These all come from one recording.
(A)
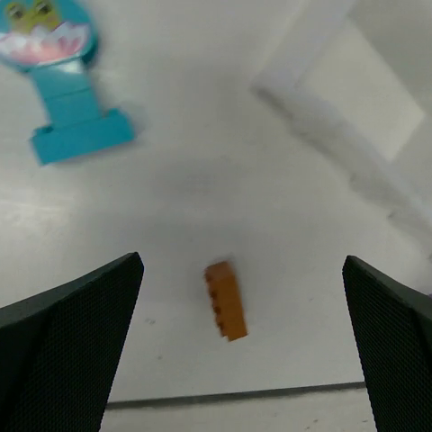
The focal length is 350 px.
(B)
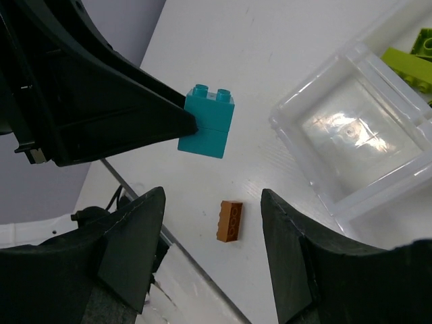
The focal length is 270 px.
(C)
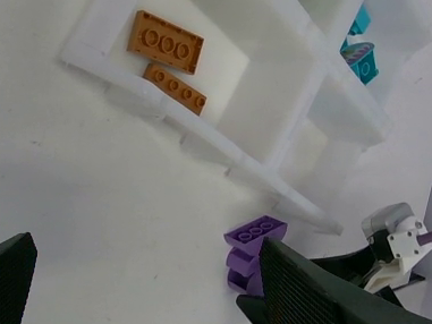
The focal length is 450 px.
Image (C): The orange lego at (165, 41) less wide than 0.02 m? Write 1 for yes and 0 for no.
0
